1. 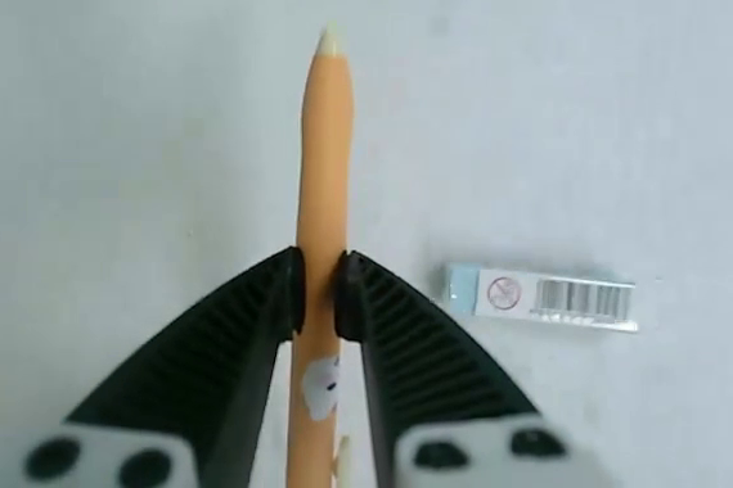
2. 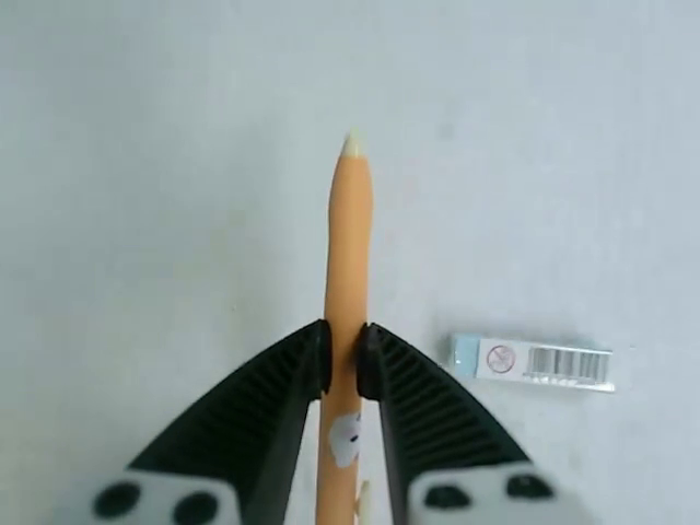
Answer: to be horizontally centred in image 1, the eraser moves left.
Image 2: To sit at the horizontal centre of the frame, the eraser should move left.
